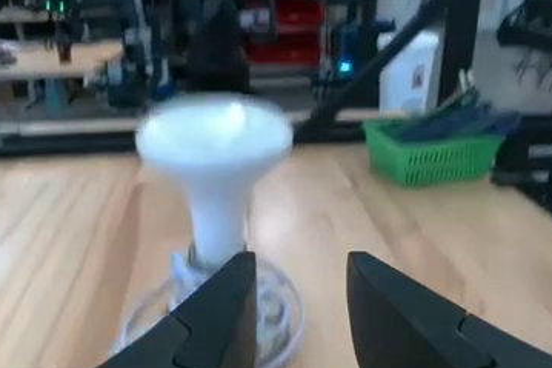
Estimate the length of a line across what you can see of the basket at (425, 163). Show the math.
Actual size ~ 16.0 cm
Edges: (367, 148), (491, 166)
Size in the image = sqrt((491 - 367)**2 + (166 - 148)**2) = 125 px
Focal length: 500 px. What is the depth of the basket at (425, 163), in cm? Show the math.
Depth = focal length * actual size / size in the image = 500 * 16.0 / 125 = 64.0 cm
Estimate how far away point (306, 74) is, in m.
4.629
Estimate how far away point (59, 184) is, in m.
0.669
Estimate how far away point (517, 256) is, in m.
0.474
